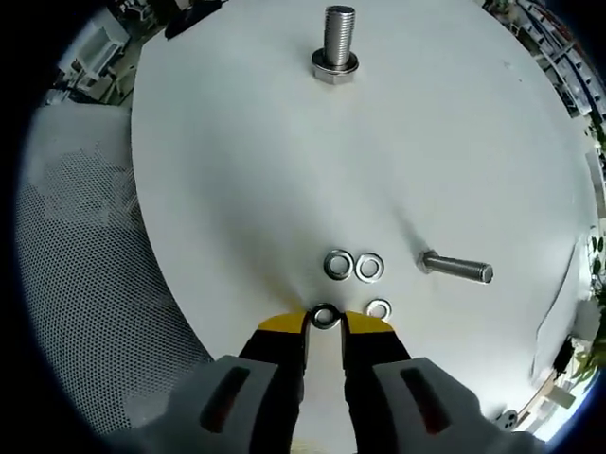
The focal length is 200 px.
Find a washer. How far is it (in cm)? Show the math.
Location: (366, 257)
Endpoints: (369, 253), (369, 283)
Span in the image = 283 − 253 = 30 px
True span ≈ 1.9 cm
Distance = focal length × true span / span in the image = 200 × 1.9 / 30 = 12.7 cm
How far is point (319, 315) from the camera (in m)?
0.12
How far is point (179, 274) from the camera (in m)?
0.12
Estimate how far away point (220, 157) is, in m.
0.13
